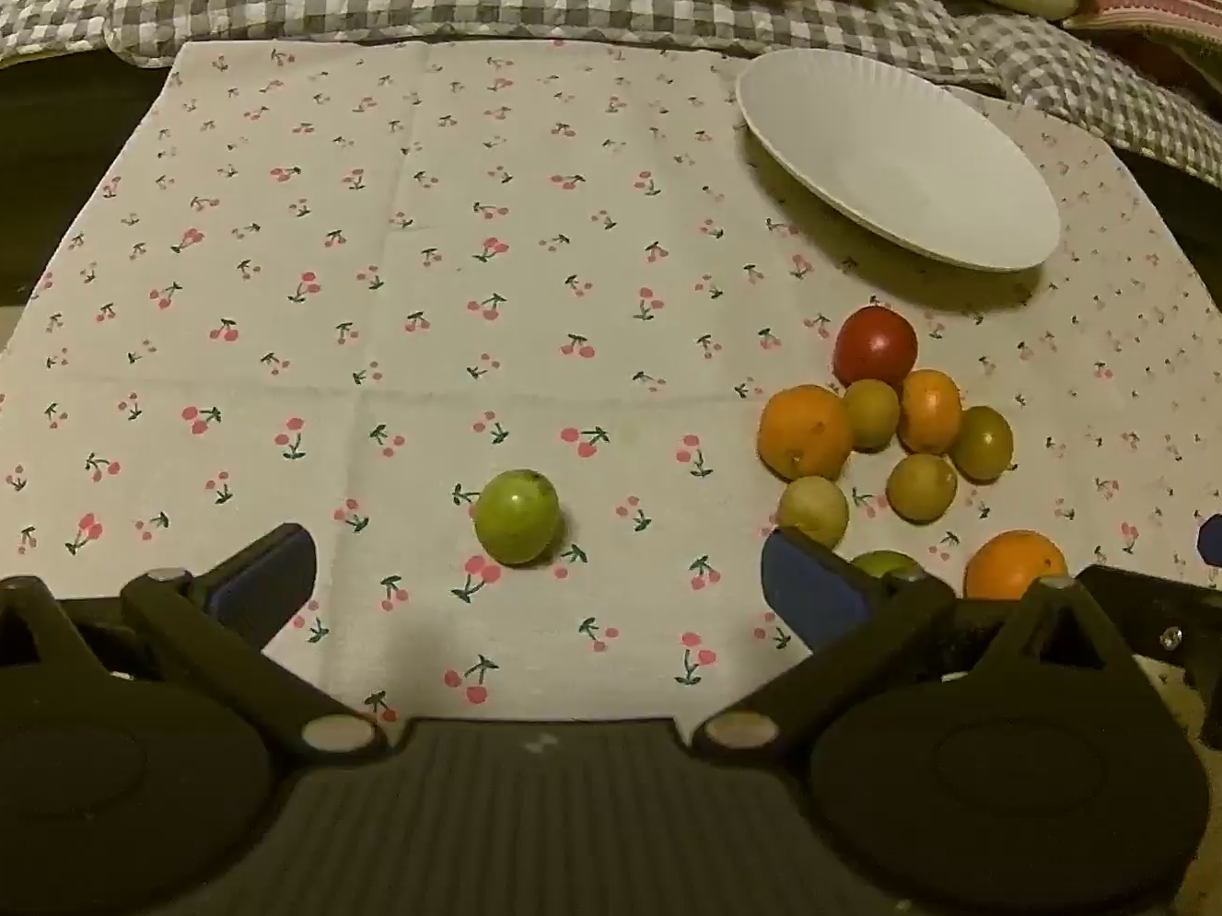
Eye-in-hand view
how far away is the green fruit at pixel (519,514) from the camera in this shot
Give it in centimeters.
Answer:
20.7 centimeters.
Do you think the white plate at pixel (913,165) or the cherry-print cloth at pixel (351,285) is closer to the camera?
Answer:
The cherry-print cloth.
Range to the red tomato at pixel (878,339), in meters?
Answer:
0.262 meters.
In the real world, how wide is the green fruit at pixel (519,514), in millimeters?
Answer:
27 millimeters.
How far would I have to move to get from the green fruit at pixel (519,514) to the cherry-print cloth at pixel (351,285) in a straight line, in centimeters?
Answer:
14.3 centimeters.
